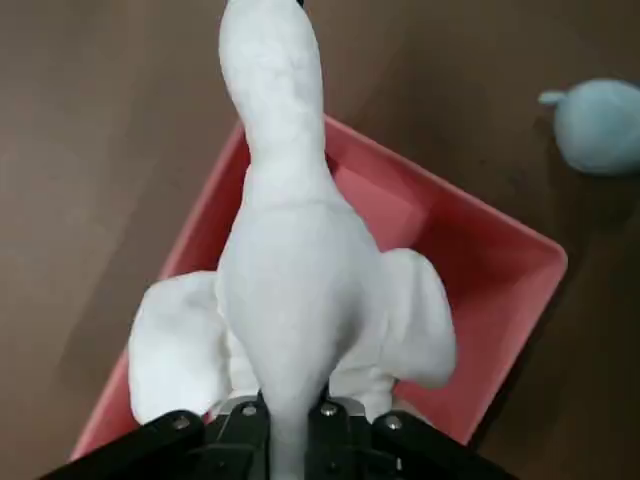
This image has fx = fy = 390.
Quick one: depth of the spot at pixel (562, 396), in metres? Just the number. 0.385
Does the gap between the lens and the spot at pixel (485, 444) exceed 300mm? Yes
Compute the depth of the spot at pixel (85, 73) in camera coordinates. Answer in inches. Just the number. 13.0
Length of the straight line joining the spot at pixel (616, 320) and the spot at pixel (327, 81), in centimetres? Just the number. 36.4
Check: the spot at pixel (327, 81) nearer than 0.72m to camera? Yes
